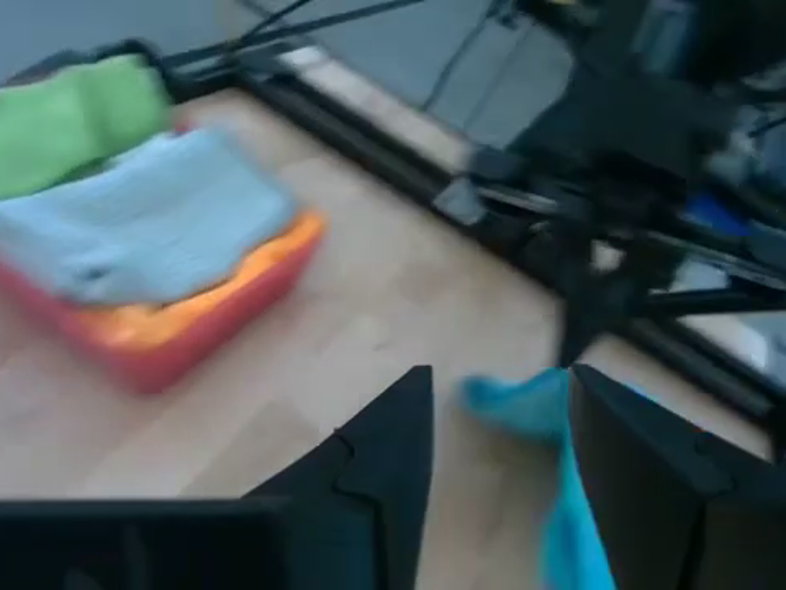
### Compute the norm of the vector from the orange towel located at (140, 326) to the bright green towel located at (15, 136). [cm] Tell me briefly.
19.1 centimetres

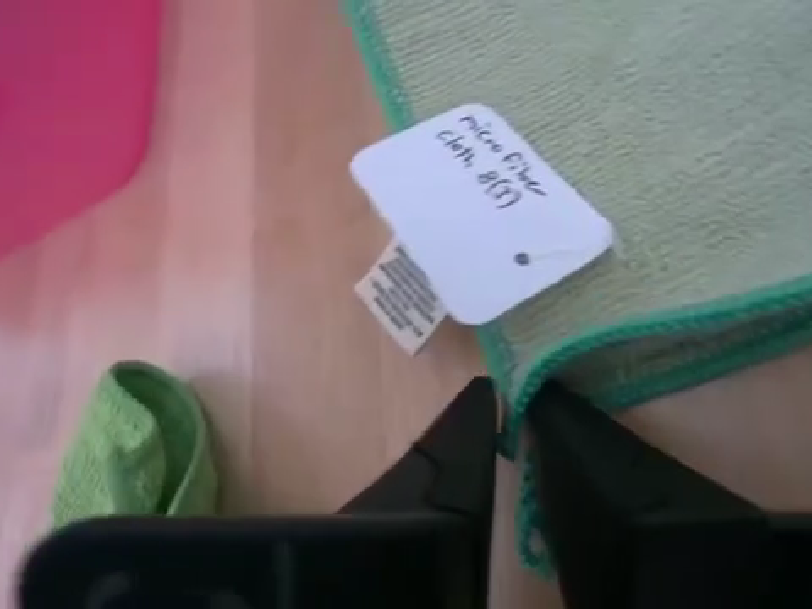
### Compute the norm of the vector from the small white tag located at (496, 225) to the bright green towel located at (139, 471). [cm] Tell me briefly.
10.7 centimetres

